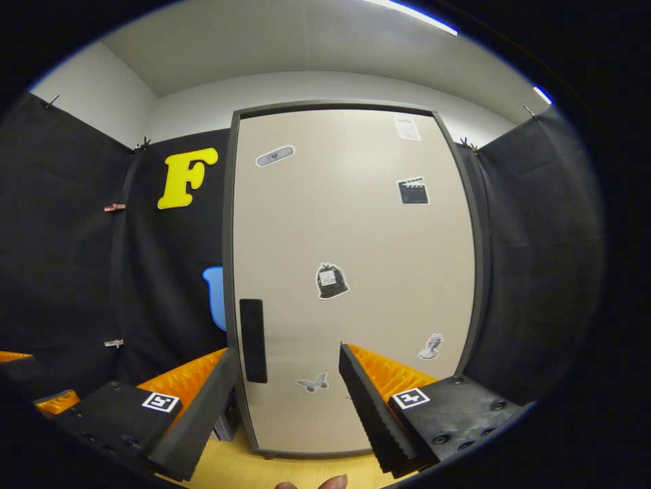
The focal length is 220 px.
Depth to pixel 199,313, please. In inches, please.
Roughly 26.5 in from the viewpoint.

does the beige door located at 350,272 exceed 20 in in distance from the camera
No.

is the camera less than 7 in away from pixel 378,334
No.

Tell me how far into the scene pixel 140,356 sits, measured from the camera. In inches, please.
Approximately 22.5 in.

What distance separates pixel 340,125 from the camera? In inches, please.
Its depth is about 10.5 in.

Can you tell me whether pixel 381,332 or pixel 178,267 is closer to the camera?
I'd say pixel 381,332.

